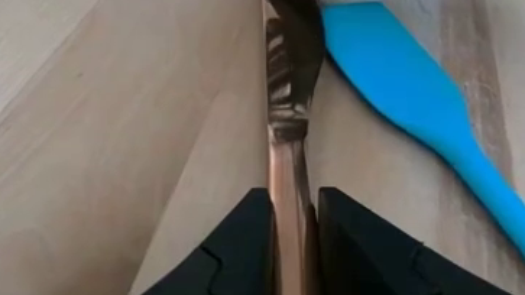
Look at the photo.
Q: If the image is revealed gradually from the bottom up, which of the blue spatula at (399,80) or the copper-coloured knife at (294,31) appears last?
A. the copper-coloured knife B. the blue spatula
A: A
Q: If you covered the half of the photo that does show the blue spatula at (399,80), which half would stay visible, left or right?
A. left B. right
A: A
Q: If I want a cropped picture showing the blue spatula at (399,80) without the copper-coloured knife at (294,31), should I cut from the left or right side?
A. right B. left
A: B
